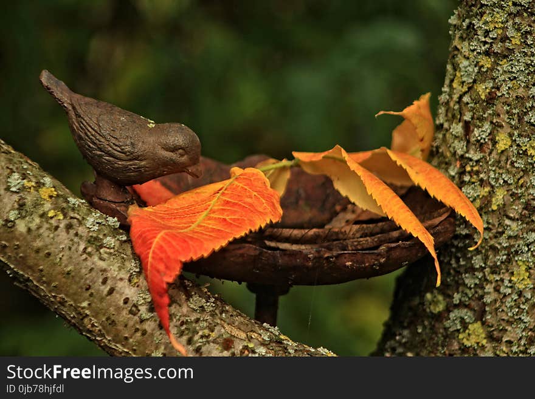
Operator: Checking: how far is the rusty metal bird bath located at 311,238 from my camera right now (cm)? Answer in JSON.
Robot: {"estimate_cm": 47.2}
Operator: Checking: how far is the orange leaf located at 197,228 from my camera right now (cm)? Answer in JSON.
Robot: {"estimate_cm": 43.1}
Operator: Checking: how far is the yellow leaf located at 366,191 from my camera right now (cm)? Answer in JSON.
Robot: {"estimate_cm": 49.4}
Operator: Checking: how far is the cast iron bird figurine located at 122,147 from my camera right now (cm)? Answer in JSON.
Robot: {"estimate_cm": 45.1}
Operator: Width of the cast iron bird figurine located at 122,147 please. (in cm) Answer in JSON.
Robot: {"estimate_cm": 4.7}
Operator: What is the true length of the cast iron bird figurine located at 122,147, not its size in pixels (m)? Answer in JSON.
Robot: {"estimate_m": 0.088}
